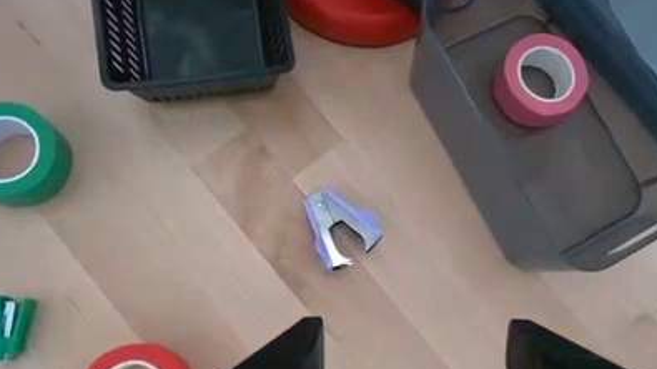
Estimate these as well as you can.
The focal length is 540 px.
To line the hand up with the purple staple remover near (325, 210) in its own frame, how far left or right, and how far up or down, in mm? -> 41 millimetres to the left; 46 millimetres down
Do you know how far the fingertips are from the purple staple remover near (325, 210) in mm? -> 257 millimetres
